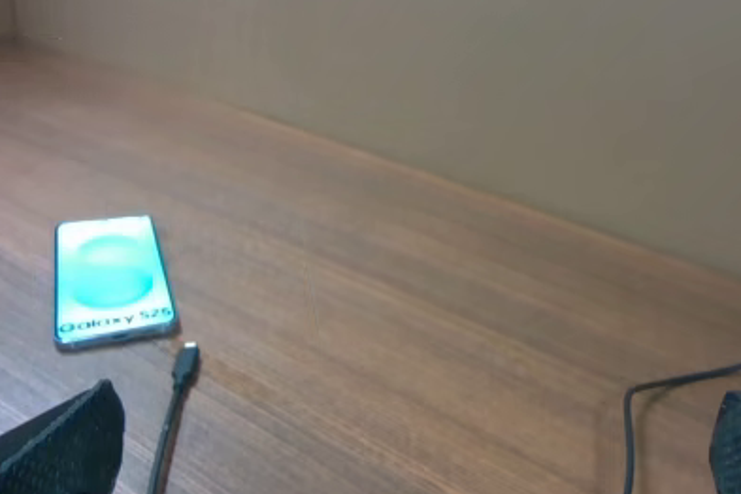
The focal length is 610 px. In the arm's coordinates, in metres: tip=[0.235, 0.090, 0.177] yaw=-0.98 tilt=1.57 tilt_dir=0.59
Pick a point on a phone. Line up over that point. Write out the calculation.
Phone: pixel (115, 308)
Going straight down, the gripper lands: below the picture
Gap right in the picture ≈ -0.165 m
Gap up in the picture ≈ 0.251 m
Picture right, in the arm's axes = (cos(yaw), sin(yaw)) = (cos(-0.98), sin(-0.98)) = (0.557, -0.830)
Picture up, in the arm's axes = (-sin(yaw), cos(yaw)) = (0.830, 0.557)
Move = gap right × picture right + gap up × picture up = -0.165 × (0.557, -0.830) + 0.251 × (0.830, 0.557) = (0.116, 0.277) m
Goal = tip + move = (0.235, 0.090) + (0.116, 0.277) = (0.351, 0.367) m
Distance to move = √(0.116² + 0.277²) = 0.300 m
Lined up before moving (within 0.02 m)? 0.300 ≥ 0.02, so no
